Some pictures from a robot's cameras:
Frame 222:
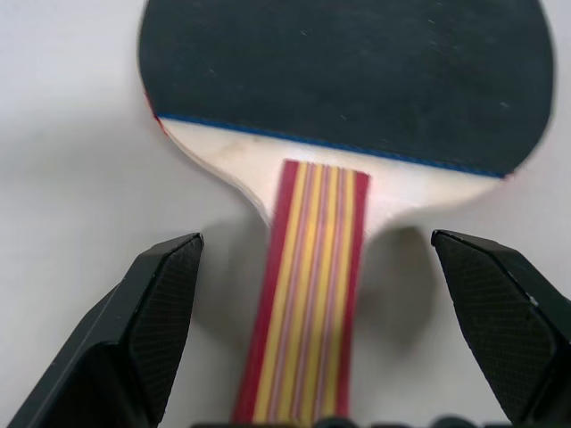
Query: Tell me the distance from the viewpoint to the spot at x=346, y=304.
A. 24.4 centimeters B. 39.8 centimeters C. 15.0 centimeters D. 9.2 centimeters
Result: D
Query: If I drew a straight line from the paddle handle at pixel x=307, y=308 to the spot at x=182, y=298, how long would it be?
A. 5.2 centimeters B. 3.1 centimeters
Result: B
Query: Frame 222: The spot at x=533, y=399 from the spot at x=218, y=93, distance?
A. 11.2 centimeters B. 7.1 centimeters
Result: A
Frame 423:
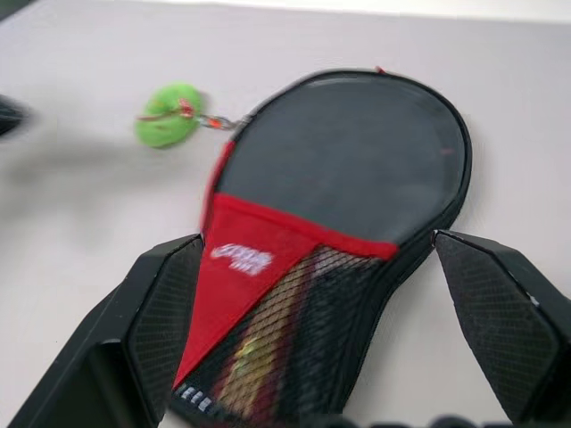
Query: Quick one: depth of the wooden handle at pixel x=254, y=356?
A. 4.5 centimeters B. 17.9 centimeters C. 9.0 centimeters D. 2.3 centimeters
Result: B
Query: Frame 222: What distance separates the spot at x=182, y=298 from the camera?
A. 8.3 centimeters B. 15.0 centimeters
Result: A
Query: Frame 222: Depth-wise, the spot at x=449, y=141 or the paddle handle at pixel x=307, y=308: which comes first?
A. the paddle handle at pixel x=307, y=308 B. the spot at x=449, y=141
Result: A
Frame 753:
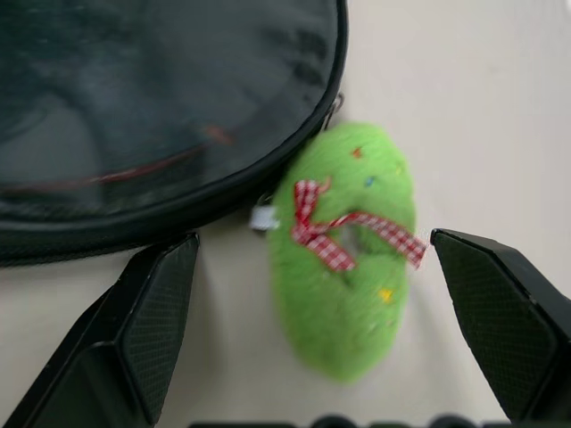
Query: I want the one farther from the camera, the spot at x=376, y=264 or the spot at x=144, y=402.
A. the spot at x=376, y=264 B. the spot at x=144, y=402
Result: A
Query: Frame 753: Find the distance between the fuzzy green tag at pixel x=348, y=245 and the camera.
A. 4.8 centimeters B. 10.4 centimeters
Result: B
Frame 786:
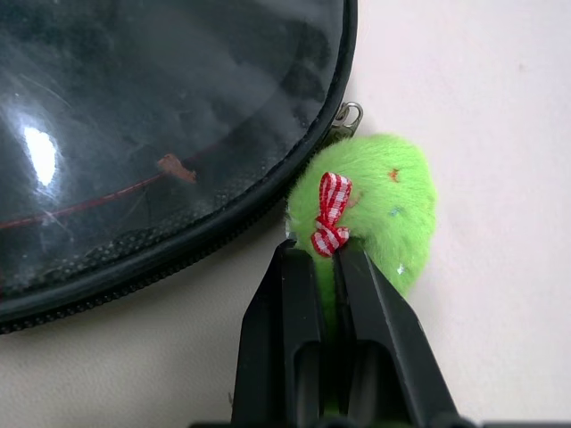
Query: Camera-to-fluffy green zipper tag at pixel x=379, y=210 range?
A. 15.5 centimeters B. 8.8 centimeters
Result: B
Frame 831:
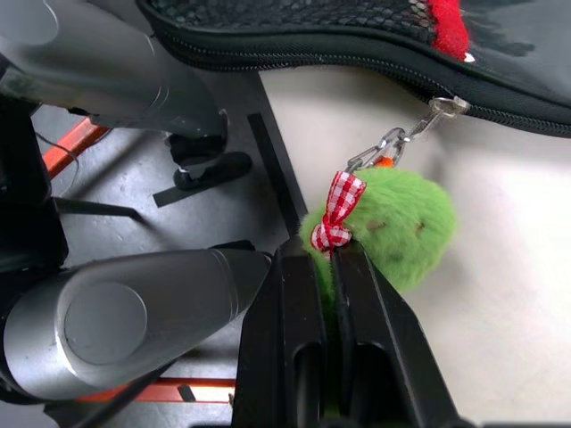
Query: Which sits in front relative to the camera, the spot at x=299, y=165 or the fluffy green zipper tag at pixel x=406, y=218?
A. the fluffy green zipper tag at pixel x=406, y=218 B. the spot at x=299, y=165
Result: A
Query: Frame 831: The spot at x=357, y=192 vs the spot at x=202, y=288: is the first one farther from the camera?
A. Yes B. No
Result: B
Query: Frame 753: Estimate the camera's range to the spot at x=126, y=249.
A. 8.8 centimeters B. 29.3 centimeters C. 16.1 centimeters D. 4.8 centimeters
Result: A
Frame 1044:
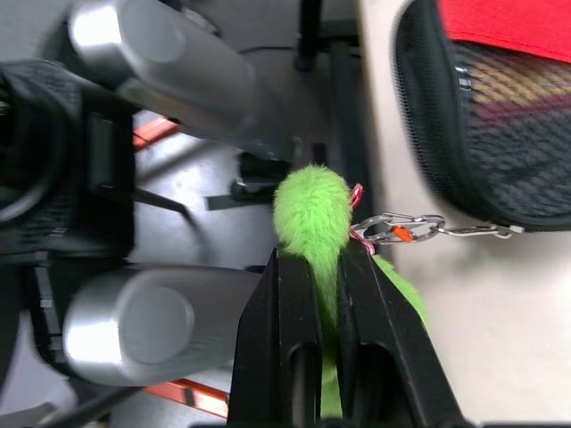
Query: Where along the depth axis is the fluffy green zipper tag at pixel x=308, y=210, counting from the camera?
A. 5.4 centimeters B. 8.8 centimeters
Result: B
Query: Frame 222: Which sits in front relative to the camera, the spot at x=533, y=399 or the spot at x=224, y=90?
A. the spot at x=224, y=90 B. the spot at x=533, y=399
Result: B
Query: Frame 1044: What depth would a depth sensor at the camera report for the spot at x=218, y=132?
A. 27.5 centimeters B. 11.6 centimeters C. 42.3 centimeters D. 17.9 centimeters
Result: C
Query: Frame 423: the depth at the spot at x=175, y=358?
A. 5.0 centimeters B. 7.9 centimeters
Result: B
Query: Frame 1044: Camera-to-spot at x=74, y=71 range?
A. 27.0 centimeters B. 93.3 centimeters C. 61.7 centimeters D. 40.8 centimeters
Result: A
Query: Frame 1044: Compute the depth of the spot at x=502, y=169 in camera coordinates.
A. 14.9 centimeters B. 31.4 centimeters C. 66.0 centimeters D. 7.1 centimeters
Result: A
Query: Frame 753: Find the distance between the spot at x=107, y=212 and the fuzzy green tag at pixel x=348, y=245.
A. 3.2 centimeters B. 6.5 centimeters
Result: B
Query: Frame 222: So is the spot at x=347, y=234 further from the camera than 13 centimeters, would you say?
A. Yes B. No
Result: B
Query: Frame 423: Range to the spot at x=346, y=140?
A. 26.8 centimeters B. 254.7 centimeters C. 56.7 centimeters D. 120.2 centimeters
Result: A
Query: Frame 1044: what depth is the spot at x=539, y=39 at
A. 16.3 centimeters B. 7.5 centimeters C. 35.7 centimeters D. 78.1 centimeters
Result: A
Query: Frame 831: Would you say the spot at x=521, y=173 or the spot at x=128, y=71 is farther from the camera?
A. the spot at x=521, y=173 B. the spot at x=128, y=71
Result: B
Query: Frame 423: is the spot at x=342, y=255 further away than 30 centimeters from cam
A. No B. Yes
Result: A
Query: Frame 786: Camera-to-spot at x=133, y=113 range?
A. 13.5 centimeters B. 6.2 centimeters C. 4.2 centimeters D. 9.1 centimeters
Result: D
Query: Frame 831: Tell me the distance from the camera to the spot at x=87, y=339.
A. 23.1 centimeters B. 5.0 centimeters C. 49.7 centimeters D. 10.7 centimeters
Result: A
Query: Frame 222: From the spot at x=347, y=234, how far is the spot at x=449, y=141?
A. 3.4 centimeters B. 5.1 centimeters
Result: B
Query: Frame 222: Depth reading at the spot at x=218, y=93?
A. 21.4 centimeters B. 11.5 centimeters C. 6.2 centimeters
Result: B
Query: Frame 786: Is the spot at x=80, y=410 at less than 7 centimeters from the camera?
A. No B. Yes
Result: A
